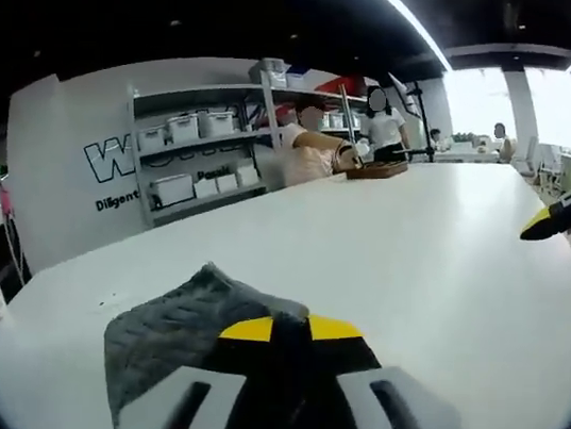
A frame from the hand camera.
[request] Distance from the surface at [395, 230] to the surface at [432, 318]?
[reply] About 14.6 cm
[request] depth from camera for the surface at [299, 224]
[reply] About 36.9 cm
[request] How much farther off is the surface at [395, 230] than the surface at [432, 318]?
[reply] About 13.1 cm
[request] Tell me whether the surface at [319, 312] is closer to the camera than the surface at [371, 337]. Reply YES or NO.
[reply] NO
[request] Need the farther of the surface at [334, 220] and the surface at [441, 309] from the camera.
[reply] The surface at [334, 220]
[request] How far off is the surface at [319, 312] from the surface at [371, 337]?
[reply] About 5.5 cm
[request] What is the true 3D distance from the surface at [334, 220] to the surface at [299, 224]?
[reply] About 6.0 cm
